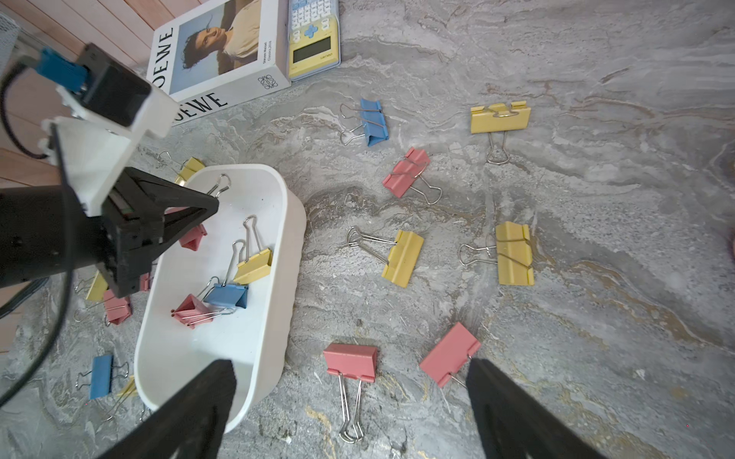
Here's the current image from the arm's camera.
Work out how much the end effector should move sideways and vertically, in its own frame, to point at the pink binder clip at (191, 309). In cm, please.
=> 18.9 centimeters to the left; 12.6 centimeters down
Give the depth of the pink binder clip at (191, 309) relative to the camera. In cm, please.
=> 29.8 centimeters
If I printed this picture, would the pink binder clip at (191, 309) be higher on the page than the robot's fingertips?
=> yes
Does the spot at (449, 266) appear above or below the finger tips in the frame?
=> above
